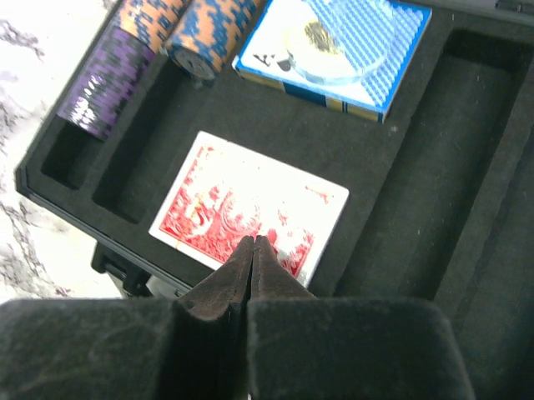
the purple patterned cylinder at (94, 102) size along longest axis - 2.6 inches
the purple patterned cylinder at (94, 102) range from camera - 7.9 inches
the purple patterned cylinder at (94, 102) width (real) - 1.3 inches
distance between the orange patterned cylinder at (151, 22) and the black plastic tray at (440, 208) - 8.3 inches
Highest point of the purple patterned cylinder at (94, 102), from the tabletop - 2.9 inches
